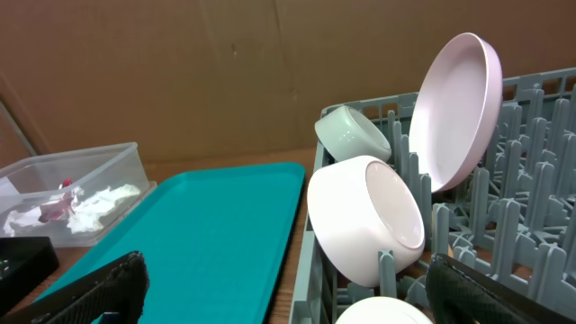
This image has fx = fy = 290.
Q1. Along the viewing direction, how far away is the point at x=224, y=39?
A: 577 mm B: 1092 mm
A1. A

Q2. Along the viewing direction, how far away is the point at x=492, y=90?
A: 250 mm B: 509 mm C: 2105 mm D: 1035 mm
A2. A

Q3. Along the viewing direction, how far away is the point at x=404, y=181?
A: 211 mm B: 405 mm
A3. B

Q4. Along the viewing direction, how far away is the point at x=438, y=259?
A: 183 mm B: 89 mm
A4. B

